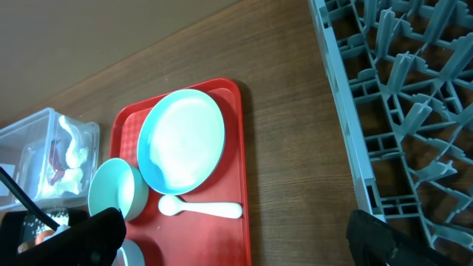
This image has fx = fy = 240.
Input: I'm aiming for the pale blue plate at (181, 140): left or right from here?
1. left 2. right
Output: 1. left
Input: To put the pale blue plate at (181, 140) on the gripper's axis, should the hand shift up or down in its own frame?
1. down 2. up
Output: 1. down
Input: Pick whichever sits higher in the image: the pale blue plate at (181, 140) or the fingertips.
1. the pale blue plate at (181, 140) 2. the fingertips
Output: 1. the pale blue plate at (181, 140)
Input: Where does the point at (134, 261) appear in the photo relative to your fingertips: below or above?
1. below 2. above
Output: 1. below
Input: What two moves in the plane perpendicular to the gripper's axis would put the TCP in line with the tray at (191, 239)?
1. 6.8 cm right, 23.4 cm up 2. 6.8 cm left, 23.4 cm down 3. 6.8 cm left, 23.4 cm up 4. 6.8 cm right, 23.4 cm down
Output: 2. 6.8 cm left, 23.4 cm down
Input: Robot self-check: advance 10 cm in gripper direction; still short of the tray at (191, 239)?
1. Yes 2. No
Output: 1. Yes
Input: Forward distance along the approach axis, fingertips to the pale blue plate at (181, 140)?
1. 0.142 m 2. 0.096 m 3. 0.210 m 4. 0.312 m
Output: 4. 0.312 m
